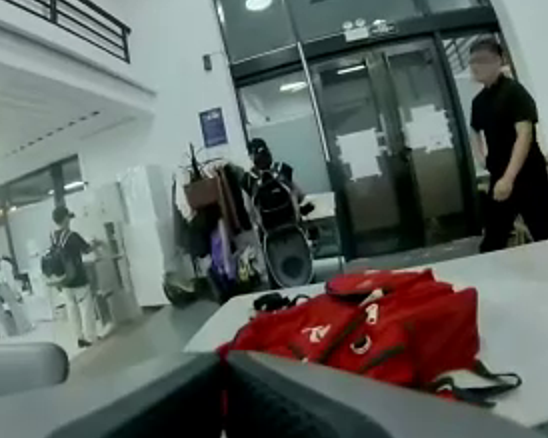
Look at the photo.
> What's the depth to the surface at column 237, row 227?
Options: 3.18 metres | 1.90 metres
3.18 metres
> Distance of the surface at column 437, row 77 from the lens?
Options: 0.90 metres | 3.31 metres | 0.47 metres | 1.72 metres
3.31 metres
> Please tell me the depth of the surface at column 297, row 5 as seen from the camera.
Options: 1.46 metres | 2.24 metres | 0.95 metres | 3.43 metres
3.43 metres
> What's the depth to the surface at column 77, row 169?
Options: 7.73 metres | 2.05 metres | 15.03 metres | 3.98 metres
3.98 metres
> What depth would a depth sensor at the camera report for the surface at column 237, row 257?
Options: 4.94 metres | 3.16 metres
3.16 metres
